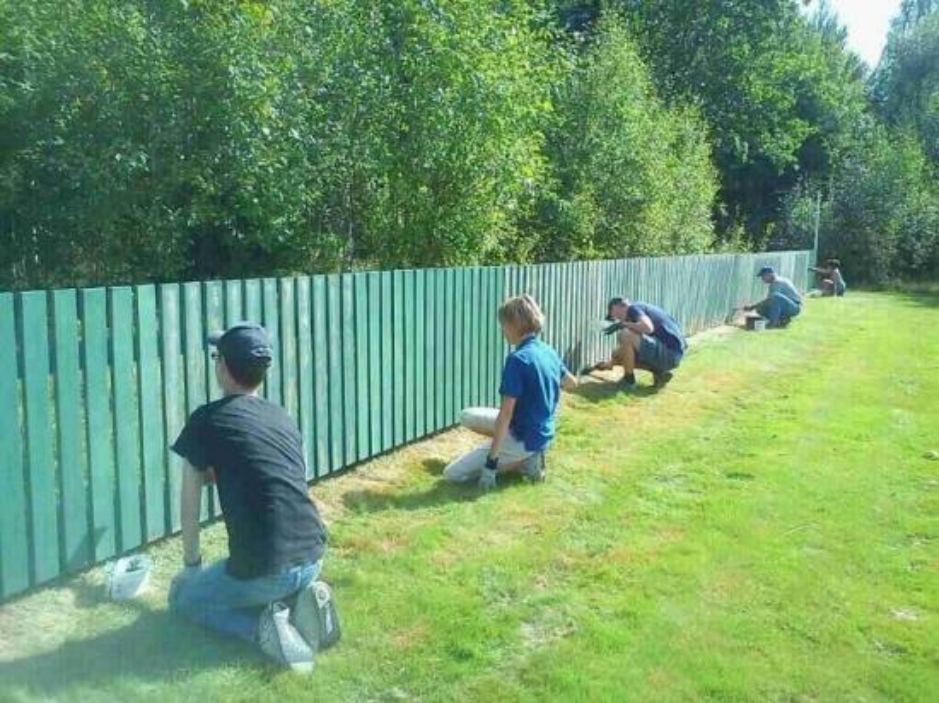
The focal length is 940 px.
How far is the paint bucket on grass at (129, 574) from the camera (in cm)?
440.2
